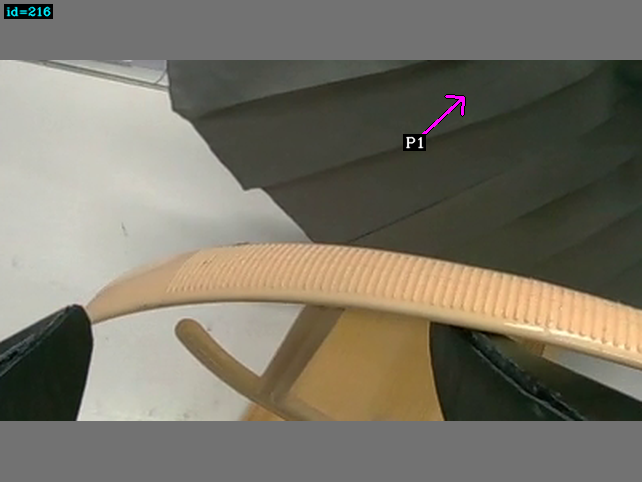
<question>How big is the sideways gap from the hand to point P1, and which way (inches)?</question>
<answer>4.3 inches right.</answer>
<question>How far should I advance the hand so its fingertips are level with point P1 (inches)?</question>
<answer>8.9 inches.</answer>
